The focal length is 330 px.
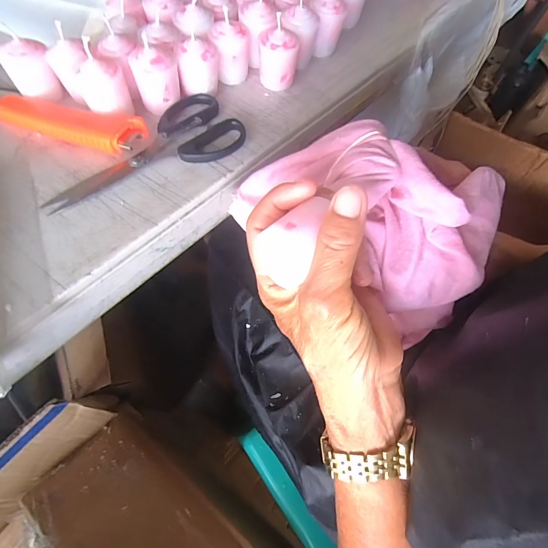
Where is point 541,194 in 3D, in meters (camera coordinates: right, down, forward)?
(0.519, -0.154, 0.637)

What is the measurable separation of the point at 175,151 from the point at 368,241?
18.6 centimetres

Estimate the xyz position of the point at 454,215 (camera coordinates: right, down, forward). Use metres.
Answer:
(0.104, -0.033, 0.189)

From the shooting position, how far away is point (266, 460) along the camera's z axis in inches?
16.25

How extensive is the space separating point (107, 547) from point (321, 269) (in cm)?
37.4

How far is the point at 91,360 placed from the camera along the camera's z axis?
1.626 feet

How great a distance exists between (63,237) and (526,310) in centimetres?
29.0

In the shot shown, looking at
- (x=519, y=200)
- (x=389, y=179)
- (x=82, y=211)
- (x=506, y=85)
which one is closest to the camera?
(x=389, y=179)

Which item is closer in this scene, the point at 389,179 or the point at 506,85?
the point at 389,179

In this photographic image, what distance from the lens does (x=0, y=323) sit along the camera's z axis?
0.699 ft

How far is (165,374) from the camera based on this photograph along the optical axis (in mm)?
864

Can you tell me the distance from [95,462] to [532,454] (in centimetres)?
42.0

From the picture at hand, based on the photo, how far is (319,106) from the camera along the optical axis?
33.1cm

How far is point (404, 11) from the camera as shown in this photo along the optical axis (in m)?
0.419

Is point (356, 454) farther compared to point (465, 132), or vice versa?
point (465, 132)

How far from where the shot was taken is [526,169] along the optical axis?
2.023 ft

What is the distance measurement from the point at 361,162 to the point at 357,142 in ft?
0.060

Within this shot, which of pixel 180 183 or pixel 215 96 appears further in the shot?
pixel 215 96

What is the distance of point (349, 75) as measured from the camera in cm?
36.1

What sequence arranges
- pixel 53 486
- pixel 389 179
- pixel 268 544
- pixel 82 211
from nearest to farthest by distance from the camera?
pixel 389 179 → pixel 82 211 → pixel 53 486 → pixel 268 544

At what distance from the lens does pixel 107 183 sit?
0.875ft

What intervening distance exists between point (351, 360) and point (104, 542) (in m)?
0.350

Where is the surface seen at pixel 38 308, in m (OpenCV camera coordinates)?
(-0.159, 0.023, 0.221)
